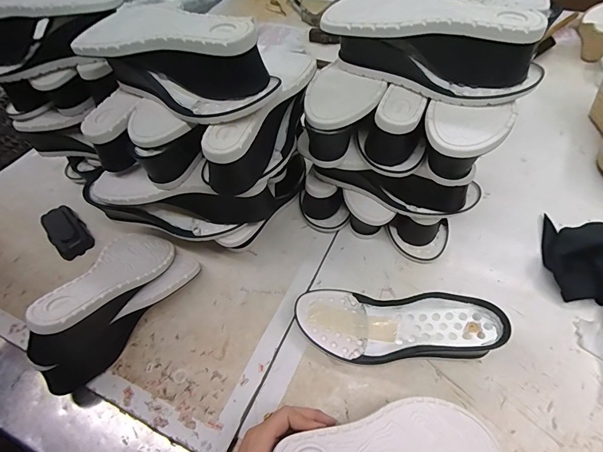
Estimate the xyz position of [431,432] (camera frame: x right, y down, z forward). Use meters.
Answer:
(0.125, 0.199, 0.344)

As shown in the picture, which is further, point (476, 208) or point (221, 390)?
point (476, 208)

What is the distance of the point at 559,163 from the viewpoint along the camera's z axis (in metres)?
0.614

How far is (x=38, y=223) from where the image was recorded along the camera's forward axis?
597mm

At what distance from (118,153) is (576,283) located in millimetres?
587

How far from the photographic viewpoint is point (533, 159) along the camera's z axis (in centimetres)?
62.1

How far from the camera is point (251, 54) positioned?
0.365m

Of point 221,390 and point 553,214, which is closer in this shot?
point 221,390

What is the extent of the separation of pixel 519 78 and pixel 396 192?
0.212m

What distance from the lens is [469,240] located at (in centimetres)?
53.1

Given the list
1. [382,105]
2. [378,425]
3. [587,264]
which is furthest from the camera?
[587,264]

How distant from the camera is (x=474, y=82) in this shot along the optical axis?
1.358ft

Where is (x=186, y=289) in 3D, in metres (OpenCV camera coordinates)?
(-0.161, 0.089, 0.494)

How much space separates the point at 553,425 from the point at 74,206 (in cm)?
74.2

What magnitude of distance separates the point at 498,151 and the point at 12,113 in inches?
30.88

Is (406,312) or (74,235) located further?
(74,235)

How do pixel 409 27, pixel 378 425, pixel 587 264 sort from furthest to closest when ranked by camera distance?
pixel 587 264, pixel 409 27, pixel 378 425

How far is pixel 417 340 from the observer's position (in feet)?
1.347

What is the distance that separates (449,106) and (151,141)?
33.0 cm

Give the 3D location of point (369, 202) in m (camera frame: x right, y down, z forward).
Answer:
(0.093, -0.032, 0.498)

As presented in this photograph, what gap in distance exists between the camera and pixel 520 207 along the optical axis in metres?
0.565

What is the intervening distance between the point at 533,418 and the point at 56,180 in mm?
807

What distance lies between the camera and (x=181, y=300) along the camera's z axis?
488mm
